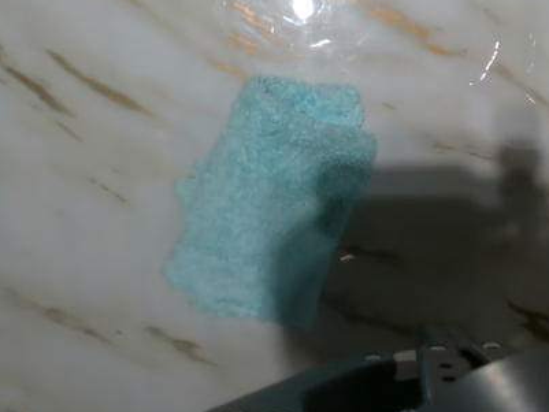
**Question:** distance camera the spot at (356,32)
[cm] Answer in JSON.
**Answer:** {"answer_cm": 39.6}

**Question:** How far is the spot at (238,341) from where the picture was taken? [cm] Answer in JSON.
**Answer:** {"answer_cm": 44.6}

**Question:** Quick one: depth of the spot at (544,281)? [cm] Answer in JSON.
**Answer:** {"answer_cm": 42.1}

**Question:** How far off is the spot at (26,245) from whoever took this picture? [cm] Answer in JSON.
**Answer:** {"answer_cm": 44.1}

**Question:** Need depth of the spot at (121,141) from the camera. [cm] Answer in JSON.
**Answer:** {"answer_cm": 42.1}

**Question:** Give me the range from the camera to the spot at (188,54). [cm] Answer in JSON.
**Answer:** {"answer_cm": 40.6}

